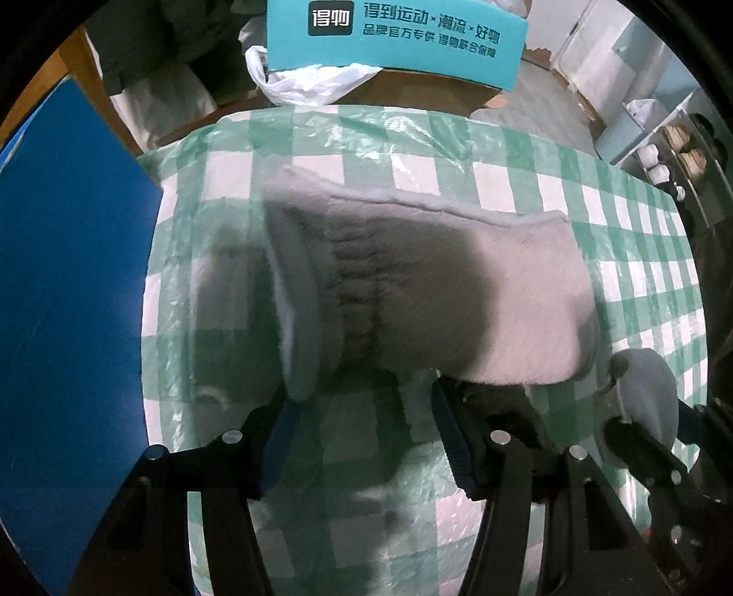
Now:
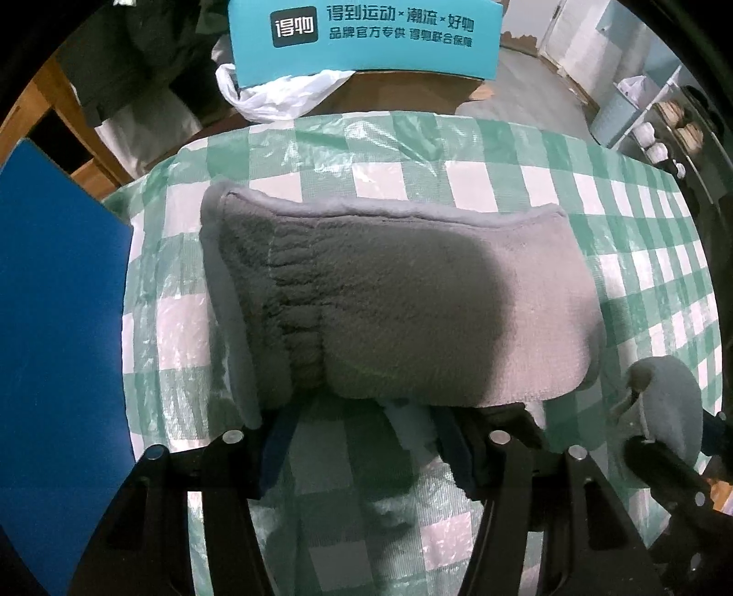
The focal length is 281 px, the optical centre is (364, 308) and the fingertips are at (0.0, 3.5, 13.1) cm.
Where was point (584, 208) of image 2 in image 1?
[588, 218]
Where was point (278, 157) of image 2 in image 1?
[321, 138]
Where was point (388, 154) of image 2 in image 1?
[424, 149]
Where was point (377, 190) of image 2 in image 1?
[413, 180]
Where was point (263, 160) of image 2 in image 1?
[307, 139]
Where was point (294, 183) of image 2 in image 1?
[336, 164]
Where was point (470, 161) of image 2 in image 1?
[494, 165]
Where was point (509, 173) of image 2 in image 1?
[526, 179]
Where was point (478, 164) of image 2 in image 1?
[501, 168]
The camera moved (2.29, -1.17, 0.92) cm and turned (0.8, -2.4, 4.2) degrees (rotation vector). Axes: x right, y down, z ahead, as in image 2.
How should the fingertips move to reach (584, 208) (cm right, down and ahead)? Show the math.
Match in image 1: (588, 218)
Lens distortion: too large to triangulate
Depth by eye ~ 15.9 cm
Right of the camera ~ 17.1 cm
Down from the camera ~ -7.8 cm
Offset = (right, down, depth) - fingertips = (17.1, -7.8, 15.9) - (0.0, 3.5, 13.1) = (17.1, -11.3, 2.8) cm
Between the fingers? no
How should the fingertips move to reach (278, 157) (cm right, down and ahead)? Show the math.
Match in image 1: (321, 138)
Lens distortion: too large to triangulate
Depth by eye ~ 14.1 cm
Right of the camera ~ -5.0 cm
Down from the camera ~ -8.8 cm
Offset = (right, down, depth) - fingertips = (-5.0, -8.8, 14.1) - (0.0, 3.5, 13.1) = (-5.0, -12.3, 1.0) cm
Between the fingers? no
